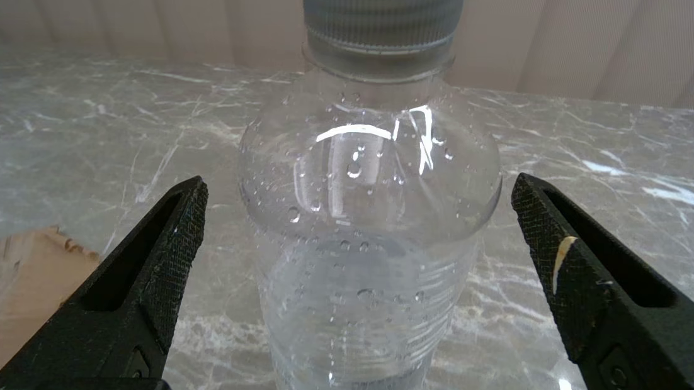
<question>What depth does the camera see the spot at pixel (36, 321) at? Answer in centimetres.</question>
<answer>21.0 centimetres</answer>
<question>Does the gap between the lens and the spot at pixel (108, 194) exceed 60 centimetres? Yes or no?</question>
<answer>no</answer>
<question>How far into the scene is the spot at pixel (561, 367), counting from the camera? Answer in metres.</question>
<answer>0.212 metres</answer>
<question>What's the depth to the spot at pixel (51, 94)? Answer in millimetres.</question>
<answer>395 millimetres</answer>
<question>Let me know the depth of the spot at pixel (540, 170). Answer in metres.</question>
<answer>0.334 metres</answer>
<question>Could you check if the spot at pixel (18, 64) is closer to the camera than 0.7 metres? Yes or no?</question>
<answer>yes</answer>
